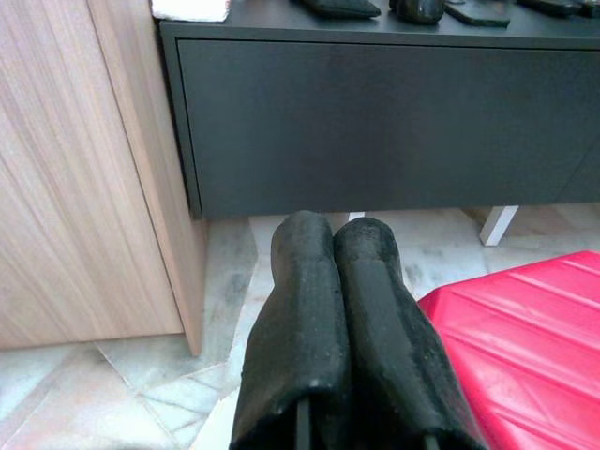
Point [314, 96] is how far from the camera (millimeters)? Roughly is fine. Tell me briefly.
Somewhere near 598 mm.
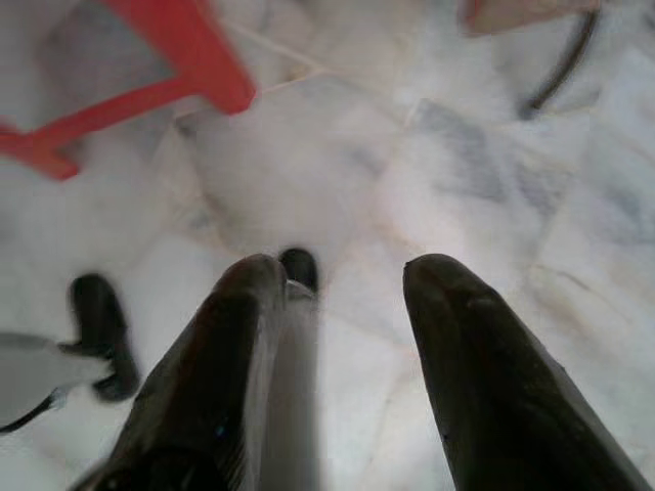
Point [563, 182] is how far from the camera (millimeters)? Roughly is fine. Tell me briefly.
Somewhere near 639 mm.
